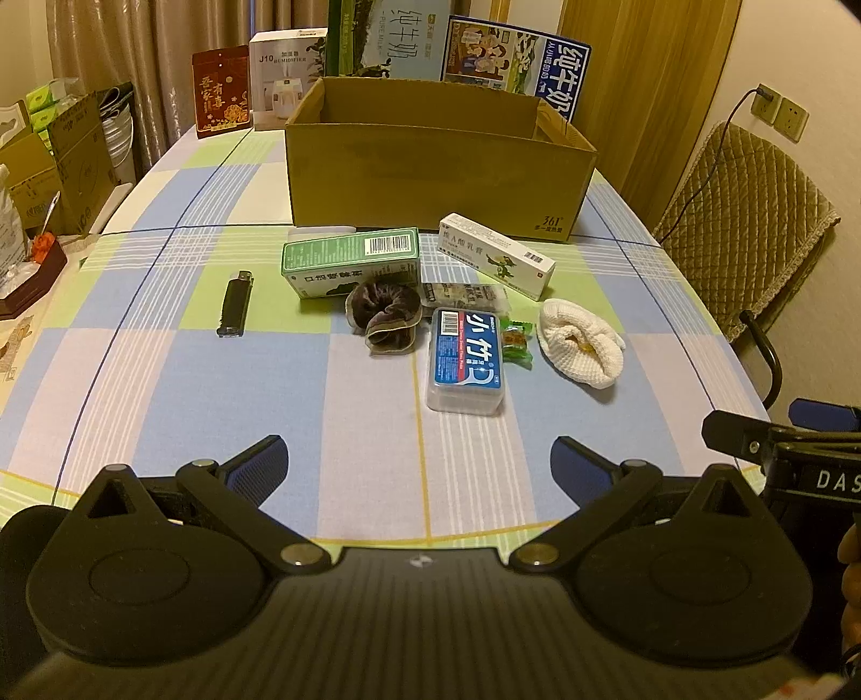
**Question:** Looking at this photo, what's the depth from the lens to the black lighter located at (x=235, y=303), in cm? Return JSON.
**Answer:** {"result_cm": 33.7}

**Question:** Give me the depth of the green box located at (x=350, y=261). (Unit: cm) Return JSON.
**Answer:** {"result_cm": 30.8}

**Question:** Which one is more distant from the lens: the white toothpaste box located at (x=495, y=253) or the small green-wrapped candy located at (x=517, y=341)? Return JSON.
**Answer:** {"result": "white toothpaste box"}

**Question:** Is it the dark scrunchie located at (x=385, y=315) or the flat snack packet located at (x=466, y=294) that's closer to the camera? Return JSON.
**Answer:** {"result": "dark scrunchie"}

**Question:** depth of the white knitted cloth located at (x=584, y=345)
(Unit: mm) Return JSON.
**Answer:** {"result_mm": 308}

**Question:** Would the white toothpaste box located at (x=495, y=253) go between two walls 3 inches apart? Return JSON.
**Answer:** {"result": true}

